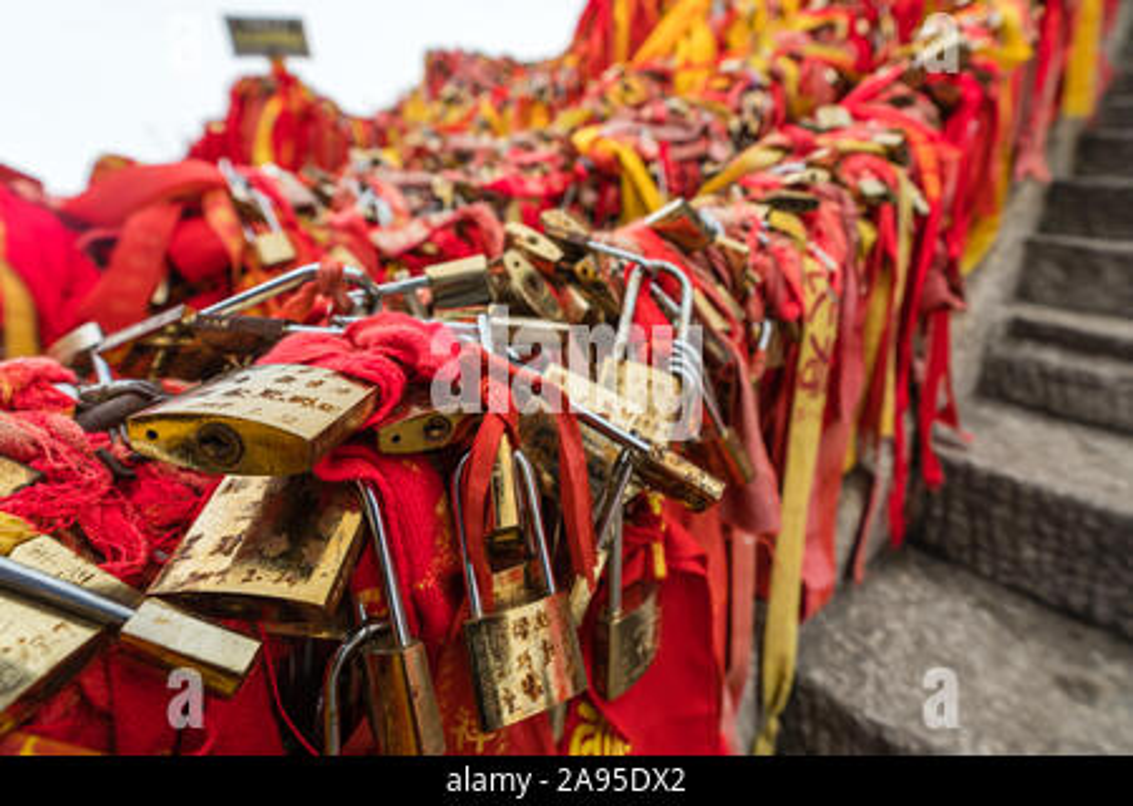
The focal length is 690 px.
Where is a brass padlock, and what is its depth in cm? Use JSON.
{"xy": [519, 630], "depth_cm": 25.3}
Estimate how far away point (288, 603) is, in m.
0.220
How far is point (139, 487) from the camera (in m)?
0.268
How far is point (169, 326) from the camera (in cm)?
33.6
